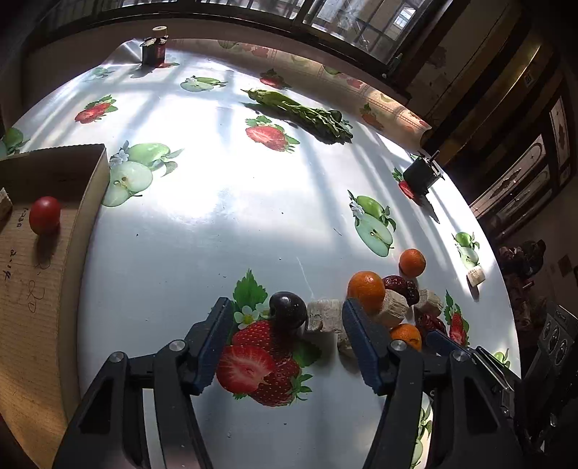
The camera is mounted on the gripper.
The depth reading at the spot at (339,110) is 17.4 inches.
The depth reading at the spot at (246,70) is 15.5 inches.
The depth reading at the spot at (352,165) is 12.1 inches.
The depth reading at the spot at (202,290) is 5.5 inches.
